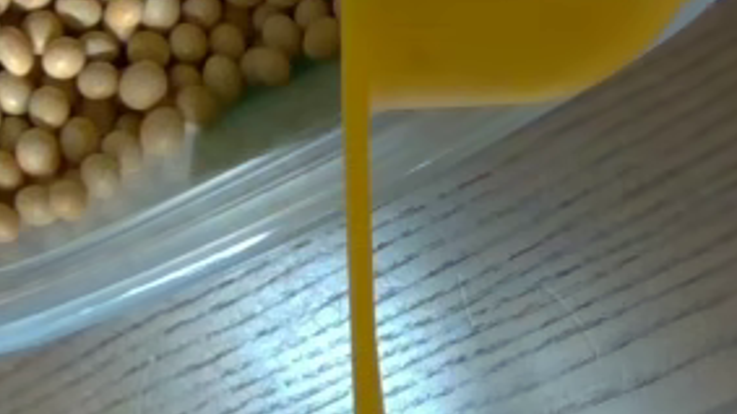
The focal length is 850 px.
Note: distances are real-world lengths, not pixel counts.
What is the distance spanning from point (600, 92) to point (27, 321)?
12.7 centimetres

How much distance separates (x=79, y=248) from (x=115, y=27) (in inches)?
1.35

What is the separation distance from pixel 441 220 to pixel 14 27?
0.101 m

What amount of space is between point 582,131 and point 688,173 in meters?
0.028

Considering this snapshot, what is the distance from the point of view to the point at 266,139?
122mm

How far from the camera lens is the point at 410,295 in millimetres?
202

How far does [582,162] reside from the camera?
7.56 inches

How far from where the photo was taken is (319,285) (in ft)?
0.655

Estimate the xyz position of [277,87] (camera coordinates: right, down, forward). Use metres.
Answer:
(-0.014, -0.018, 0.133)

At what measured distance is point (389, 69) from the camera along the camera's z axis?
112 millimetres

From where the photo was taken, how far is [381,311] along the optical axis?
8.01 inches

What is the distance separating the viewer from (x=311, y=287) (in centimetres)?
20.0

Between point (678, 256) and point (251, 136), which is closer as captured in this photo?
point (251, 136)

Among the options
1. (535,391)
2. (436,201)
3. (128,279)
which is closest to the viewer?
(128,279)

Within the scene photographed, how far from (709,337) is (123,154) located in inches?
6.04

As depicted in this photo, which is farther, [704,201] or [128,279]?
[704,201]

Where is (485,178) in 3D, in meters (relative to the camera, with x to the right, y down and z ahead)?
(0.026, -0.006, 0.192)

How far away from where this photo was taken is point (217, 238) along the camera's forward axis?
118mm

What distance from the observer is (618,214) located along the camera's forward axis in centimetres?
19.7

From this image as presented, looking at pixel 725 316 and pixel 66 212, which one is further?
pixel 725 316

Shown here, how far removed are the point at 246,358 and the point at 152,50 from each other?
3.79 inches

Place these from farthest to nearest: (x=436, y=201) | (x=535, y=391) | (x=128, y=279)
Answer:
1. (x=535, y=391)
2. (x=436, y=201)
3. (x=128, y=279)

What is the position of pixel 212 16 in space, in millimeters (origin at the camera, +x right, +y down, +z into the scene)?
(-24, -29, 135)
